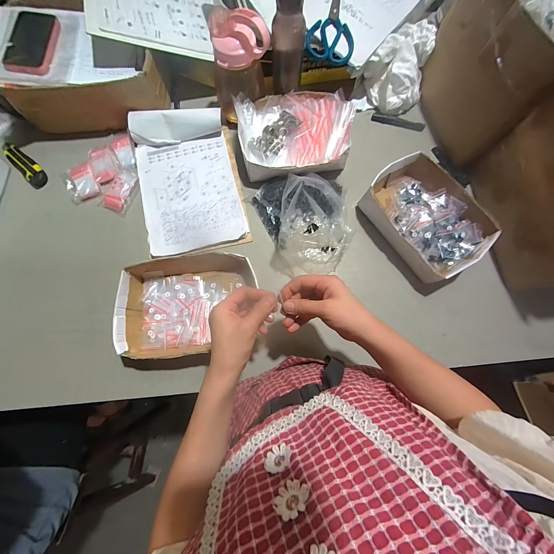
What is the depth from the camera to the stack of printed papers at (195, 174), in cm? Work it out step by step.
Edge pixels: (176, 109), (201, 249)
Real size across the line of sight ~ 32.1 cm
Apparent size = sqrt((201 - 176)**2 + (249 - 109)**2) = 142 px
Focal length ~ 240 px
Depth = focal length * real size / apparent size = 240 * 32.1 / 142 = 54.3 cm
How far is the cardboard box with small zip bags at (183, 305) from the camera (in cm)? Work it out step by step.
Edge pixels: (114, 307), (258, 287)
Real size across the line of sight ~ 28.0 cm
Apparent size = sqrt((258 - 114)**2 + (307 - 287)**2) = 145 px
Depth = focal length * real size / apparent size = 240 * 28.0 / 145 = 46.3 cm
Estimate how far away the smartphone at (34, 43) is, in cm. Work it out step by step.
Edge pixels: (39, 12), (23, 73)
Real size across the line of sight ~ 13.1 cm
Apparent size = sqrt((39 - 23)**2 + (73 - 12)**2) = 63 px
Depth = focal length * real size / apparent size = 240 * 13.1 / 63 = 49.9 cm
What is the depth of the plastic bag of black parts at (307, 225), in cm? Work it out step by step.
Edge pixels: (293, 174), (293, 277)
Real size across the line of sight ~ 21.2 cm
Apparent size = 277 - 174 = 103 px
Depth = focal length * real size / apparent size = 240 * 21.2 / 103 = 49.4 cm
